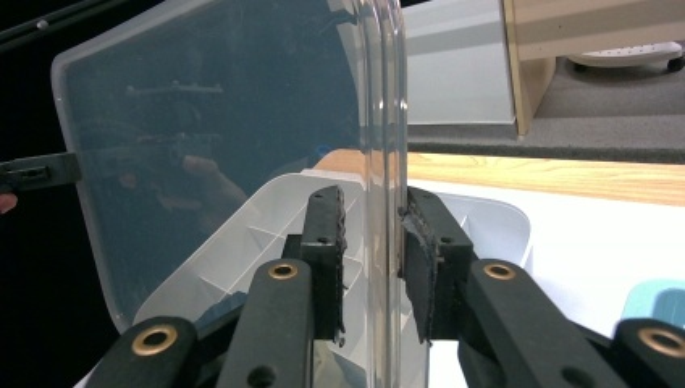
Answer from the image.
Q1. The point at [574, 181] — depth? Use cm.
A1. Roughly 38.6 cm.

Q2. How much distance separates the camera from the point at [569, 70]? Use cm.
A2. That's 166.9 cm.

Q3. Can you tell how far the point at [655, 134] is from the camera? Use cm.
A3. Estimated at 116.1 cm.

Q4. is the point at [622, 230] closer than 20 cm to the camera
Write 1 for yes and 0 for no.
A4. 0

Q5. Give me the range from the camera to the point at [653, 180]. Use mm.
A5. The point at [653, 180] sits about 351 mm away.

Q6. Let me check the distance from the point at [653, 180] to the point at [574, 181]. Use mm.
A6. Close to 67 mm.

